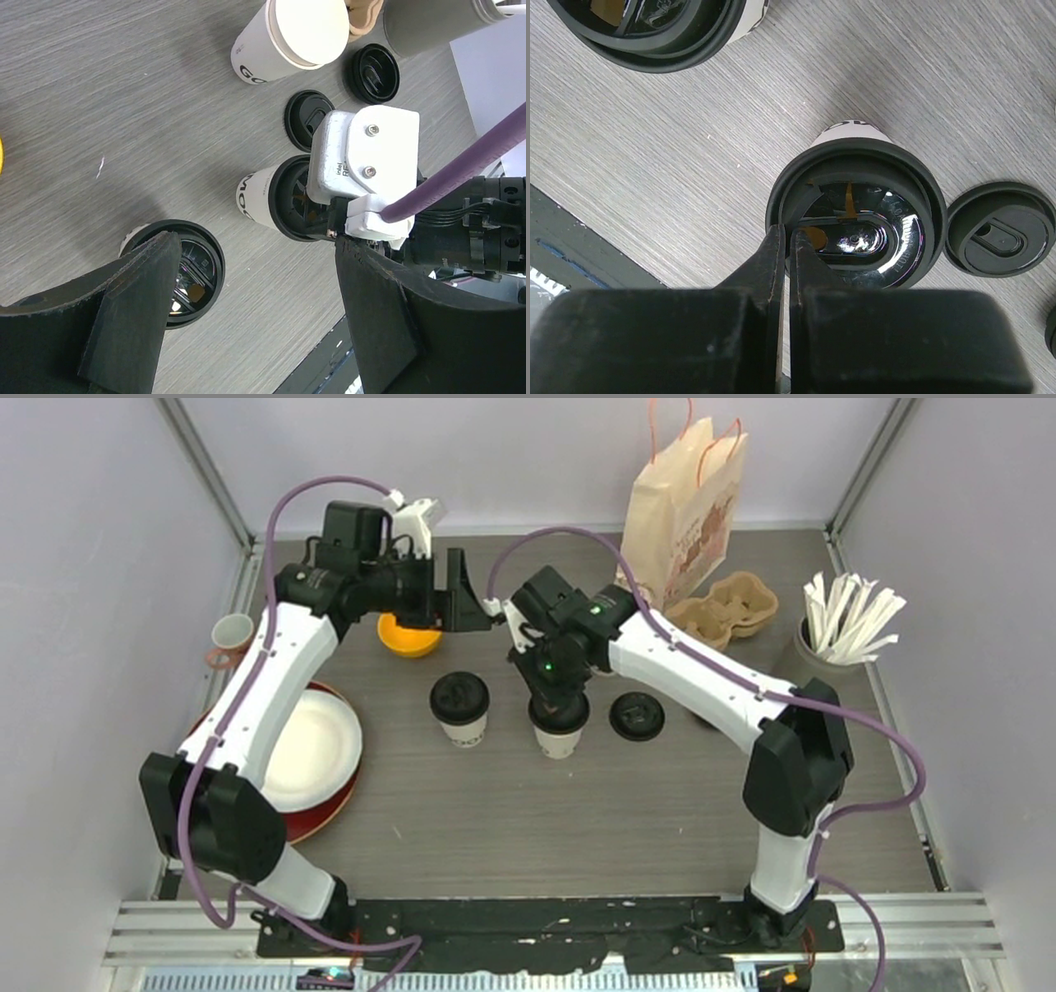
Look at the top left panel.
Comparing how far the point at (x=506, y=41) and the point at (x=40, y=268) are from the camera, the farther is the point at (x=506, y=41).
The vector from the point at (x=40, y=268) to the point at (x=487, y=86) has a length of 85 centimetres.
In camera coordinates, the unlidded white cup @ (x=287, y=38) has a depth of 29 centimetres.
